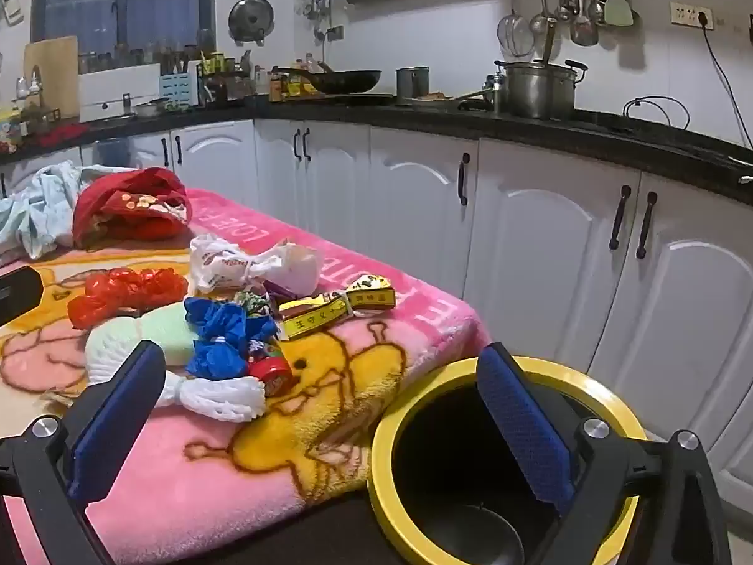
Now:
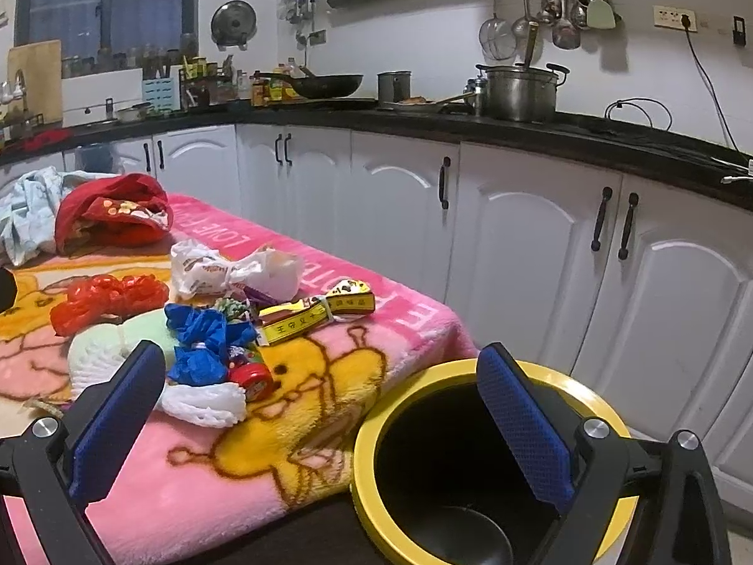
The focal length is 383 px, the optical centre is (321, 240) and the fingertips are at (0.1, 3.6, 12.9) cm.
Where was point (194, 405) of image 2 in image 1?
[212, 399]
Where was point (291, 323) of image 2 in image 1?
[311, 318]
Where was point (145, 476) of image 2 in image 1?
[159, 472]
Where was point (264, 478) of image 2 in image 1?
[281, 474]
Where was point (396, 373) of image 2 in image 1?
[415, 369]
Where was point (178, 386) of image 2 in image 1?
[197, 380]
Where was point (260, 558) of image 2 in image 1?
[271, 555]
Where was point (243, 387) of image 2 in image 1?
[262, 382]
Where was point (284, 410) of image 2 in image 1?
[303, 405]
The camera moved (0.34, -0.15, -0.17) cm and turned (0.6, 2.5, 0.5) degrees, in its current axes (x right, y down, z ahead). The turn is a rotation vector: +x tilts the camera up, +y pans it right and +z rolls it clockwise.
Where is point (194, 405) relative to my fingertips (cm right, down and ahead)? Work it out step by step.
Same point in image 1: (212, 399)
Lens distortion: too large to triangulate
Estimated depth ≈ 24.2 cm
Right of the camera ≈ -9.0 cm
Down from the camera ≈ 11.7 cm
Offset = (right, down, depth) − fingertips = (-9.0, 11.7, 24.2) − (0.1, 3.6, 12.9) = (-9.1, 8.1, 11.3) cm
Would closing now pinch that exact spot? no
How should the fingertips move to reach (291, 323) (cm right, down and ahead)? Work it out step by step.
Same point in image 1: (311, 318)
Lens distortion: small
Without the rotation = (311, 318) rotated by (-0.6, -2.5, -0.5) degrees = (295, 323)
Shift in x = 295 − 291 = 4 px, too small to triangulate
Estimated depth ≈ 36.6 cm
Right of the camera ≈ -2.9 cm
Down from the camera ≈ 8.1 cm
Offset = (right, down, depth) − fingertips = (-2.9, 8.1, 36.6) − (0.1, 3.6, 12.9) = (-3.0, 4.5, 23.7) cm
Would closing now pinch that exact spot? no
